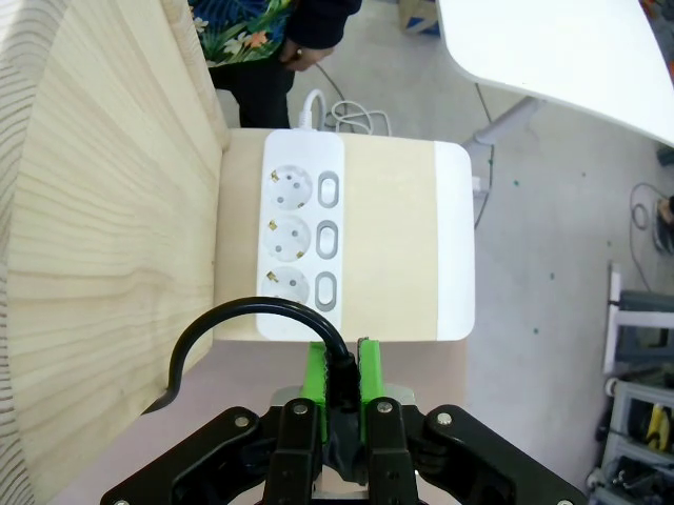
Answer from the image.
Input: the depth at the white power strip at (300, 247), in millimeters?
Output: 308
Input: Compute the depth of the spot at pixel (578, 411) in camera coordinates. Measure in millimeters.
Output: 1417
Input: Now determine: the spot at pixel (147, 388) or the spot at pixel (159, 443), which is farther from the camera?
Output: spot at pixel (159, 443)
Input: distance from camera to the spot at pixel (32, 374), in millimeters?
Output: 71
Input: From this vantage point, how far off is the spot at pixel (588, 277), in millimeters?
Output: 1476
Input: Need the closer of the spot at pixel (248, 159) and the spot at pixel (42, 164) to the camera.
Output: spot at pixel (42, 164)
Input: Not the pixel distance, the real one: how far is the white power strip at (300, 247) from the spot at pixel (147, 388), in millimeters?
Output: 175
Input: Estimate the true distance between the spot at pixel (42, 164) and the spot at pixel (588, 277). Measure in millimeters.
Output: 1853
